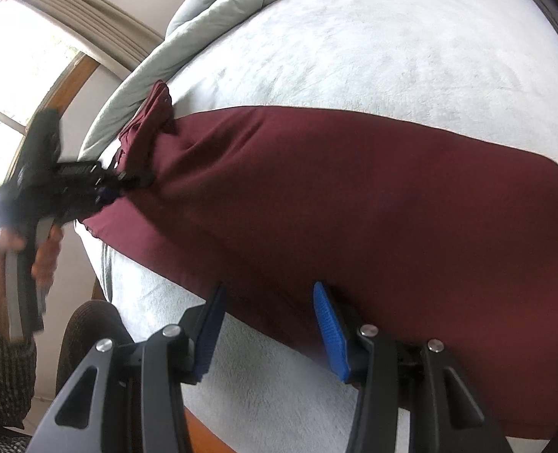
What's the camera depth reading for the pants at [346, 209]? 145 millimeters.
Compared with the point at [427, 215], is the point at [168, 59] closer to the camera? Nope.
